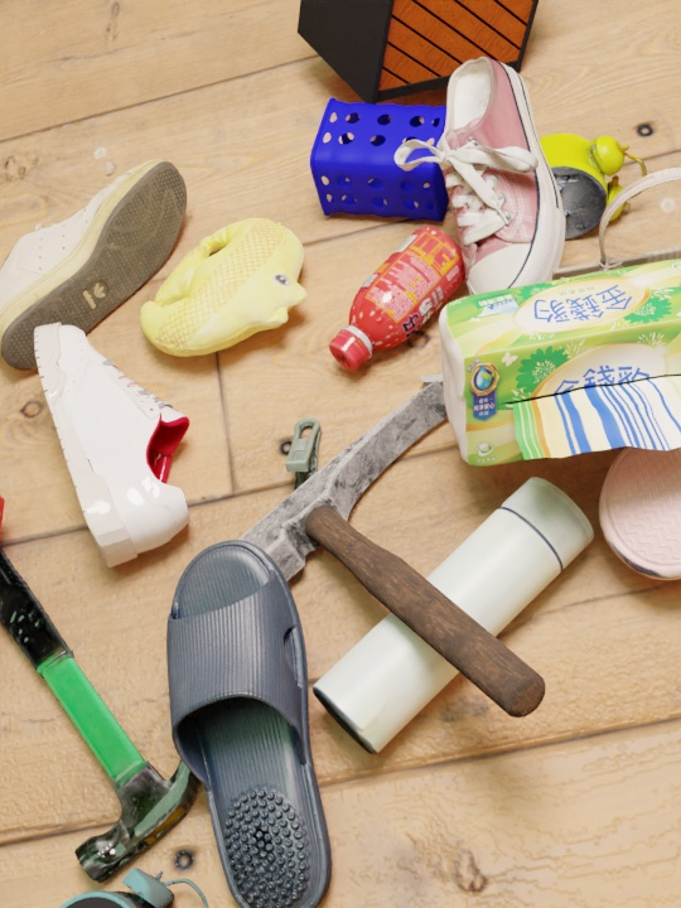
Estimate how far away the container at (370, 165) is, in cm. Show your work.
Edges: (310, 169), (441, 170)
Physical size across the line of sight ≈ 12.0 cm
Apparent size = √((441 - 310)² + (170 - 169)²) = 131 px
Focal length ≈ 1160 px
Depth = focal length × physical size / apparent size = 1160 × 12.0 / 131 = 106.3 cm
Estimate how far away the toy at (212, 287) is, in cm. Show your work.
Edges: (139, 322), (304, 253)
Physical size across the line of sight ≈ 16.0 cm
Apparent size = √((304 - 139)² + (322 - 253)²) = 179 px
Depth = focal length × physical size / apparent size = 1160 × 16.0 / 179 = 103.7 cm
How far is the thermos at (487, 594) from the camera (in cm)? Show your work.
Edges: (339, 723), (572, 499)
Physical size across the line of sight ≈ 23.4 cm
Apparent size = √((572 - 339)² + (723 - 499)²) = 323 px
Depth = focal length × physical size / apparent size = 1160 × 23.4 / 323 = 84.0 cm
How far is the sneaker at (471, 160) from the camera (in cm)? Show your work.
Edges: (461, 64), (531, 284)
Physical size across the line of sight ≈ 18.9 cm
Apparent size = √((531 - 461)² + (284 - 64)²) = 231 px
Depth = focal length × physical size / apparent size = 1160 × 18.9 / 231 = 94.9 cm
